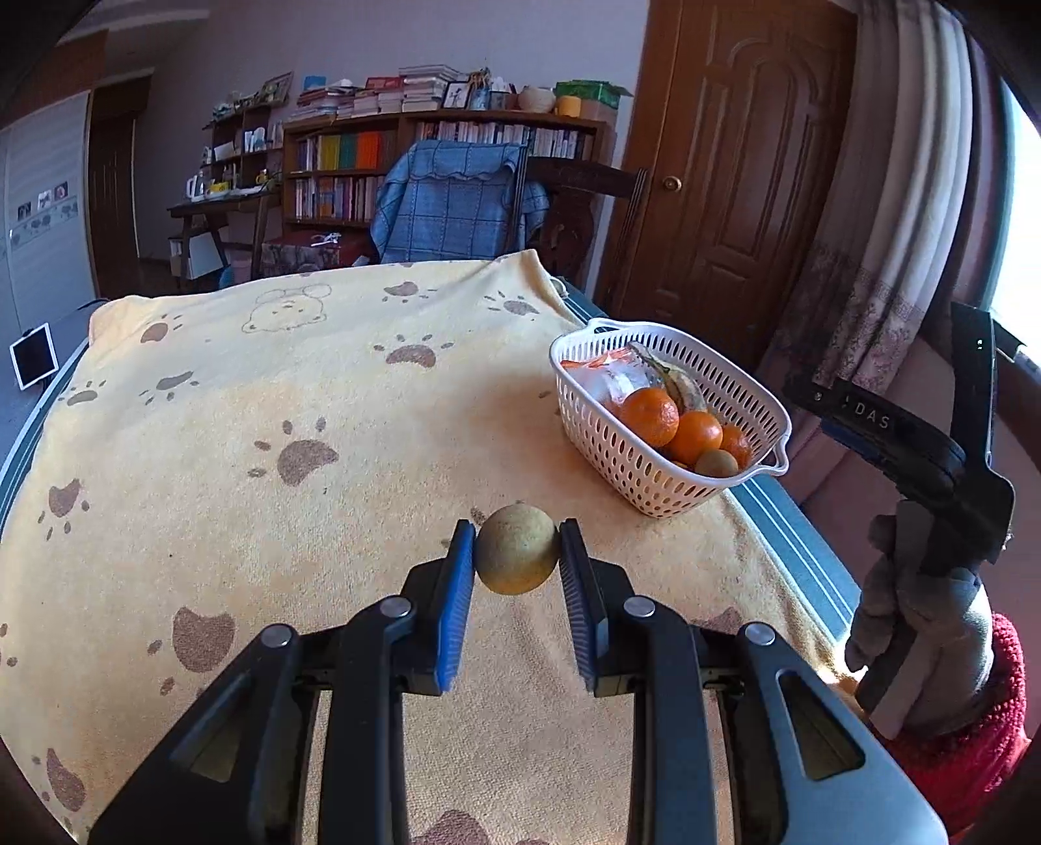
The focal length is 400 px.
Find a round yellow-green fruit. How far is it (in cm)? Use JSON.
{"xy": [516, 550], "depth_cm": 11.1}
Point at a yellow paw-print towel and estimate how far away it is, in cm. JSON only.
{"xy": [293, 403], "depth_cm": 28.1}
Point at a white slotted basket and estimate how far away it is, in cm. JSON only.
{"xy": [624, 454], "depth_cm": 23.1}
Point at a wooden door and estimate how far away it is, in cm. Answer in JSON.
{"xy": [736, 162], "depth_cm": 108.9}
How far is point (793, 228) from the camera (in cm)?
112.7
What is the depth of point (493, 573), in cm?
11.1
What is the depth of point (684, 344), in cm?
33.5
